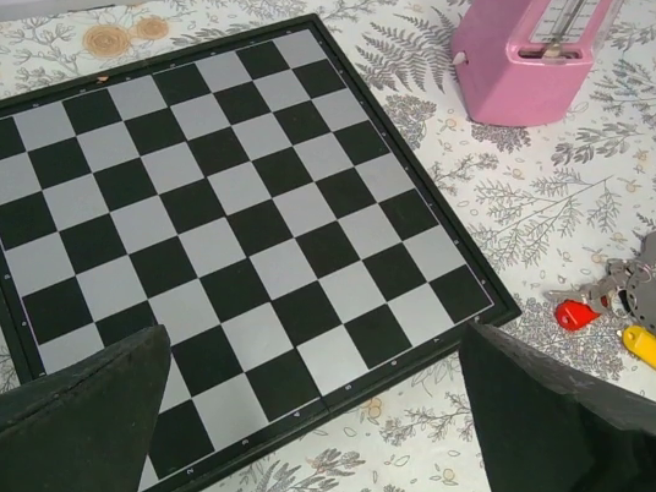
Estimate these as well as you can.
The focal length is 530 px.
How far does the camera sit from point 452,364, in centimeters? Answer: 37.4
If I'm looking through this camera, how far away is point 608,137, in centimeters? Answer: 49.5
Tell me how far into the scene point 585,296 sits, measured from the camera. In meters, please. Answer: 0.413
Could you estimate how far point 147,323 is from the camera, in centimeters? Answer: 33.3
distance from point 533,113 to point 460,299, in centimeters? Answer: 20.4
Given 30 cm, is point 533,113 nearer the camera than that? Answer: no
